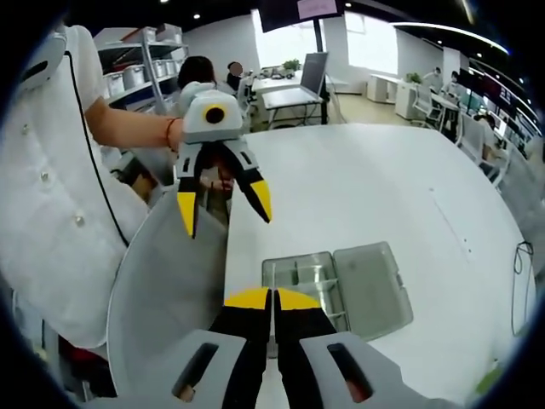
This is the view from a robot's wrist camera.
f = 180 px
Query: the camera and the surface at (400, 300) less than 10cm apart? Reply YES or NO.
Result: NO.
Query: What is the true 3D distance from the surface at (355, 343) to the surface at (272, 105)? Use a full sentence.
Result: Taking depth into account, the surface at (355, 343) and the surface at (272, 105) are 83.2cm apart.
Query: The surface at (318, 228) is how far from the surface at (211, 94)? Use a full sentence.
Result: The estimated distance from the surface at (318, 228) to the surface at (211, 94) is 31.4cm.
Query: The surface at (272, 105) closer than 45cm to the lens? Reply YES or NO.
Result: NO.
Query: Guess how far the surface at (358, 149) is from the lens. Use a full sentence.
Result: The estimated depth of the surface at (358, 149) from the camera is 56.5cm.
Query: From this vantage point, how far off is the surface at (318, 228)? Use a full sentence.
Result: Measured from the camera, the surface at (318, 228) is 37.0cm away.
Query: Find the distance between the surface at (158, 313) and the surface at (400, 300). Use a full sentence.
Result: The distance of the surface at (158, 313) from the surface at (400, 300) is about 38.9cm.
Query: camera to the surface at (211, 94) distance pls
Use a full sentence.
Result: Relative to the camera, the surface at (211, 94) sits at a depth of 18.0cm.
